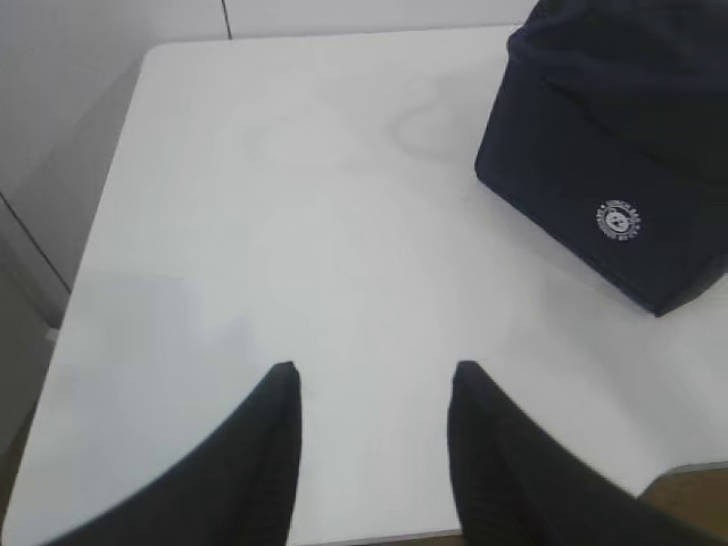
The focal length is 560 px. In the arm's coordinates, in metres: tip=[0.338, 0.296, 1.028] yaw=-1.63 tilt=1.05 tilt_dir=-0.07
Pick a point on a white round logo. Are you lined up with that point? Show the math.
White round logo: pixel (618, 218)
Spot straight below the gripper: below the image
Gap right in the image ≈ 0.174 m
Gap up in the image ≈ 0.212 m
Image right, in the arm's axes = (cos(yaw), sin(yaw)) = (cos(-1.63), sin(-1.63)) = (-0.059, -0.998)
Image up, in the arm's axes = (-sin(yaw), cos(yaw)) = (0.998, -0.059)
Move = gap right × image right + gap up × image up = 0.174 × (-0.059, -0.998) + 0.212 × (0.998, -0.059) = (0.201, -0.186) m
New position = tip + move = (0.338, 0.296) + (0.201, -0.186) = (0.539, 0.110) m
Length of the move = √(0.201² + (-0.186)²) = 0.274 m
Lined up (within 0.02 m)? 0.274 ≥ 0.02, so no
